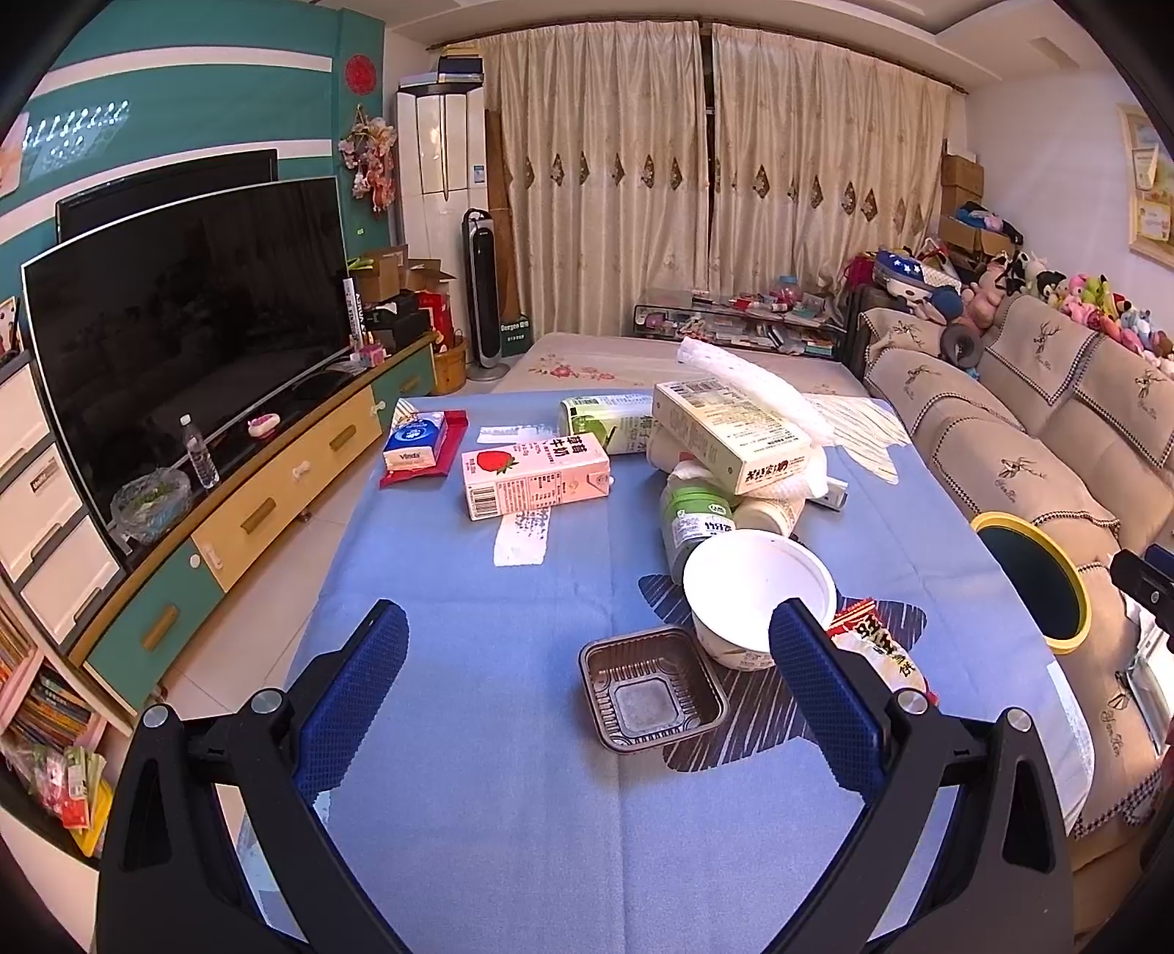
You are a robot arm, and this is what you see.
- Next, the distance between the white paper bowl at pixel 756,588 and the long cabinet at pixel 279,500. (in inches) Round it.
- Best guess: 60 in.
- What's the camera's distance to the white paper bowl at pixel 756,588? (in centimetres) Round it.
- Looks like 27 cm.
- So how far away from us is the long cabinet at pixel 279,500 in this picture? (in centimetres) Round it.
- Roughly 129 cm from the viewpoint.
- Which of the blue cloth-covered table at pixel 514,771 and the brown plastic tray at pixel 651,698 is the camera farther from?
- It would be the brown plastic tray.
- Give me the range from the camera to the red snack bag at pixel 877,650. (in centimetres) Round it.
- Depth: 24 cm.
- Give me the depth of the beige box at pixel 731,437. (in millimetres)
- It's roughly 311 mm from the lens.
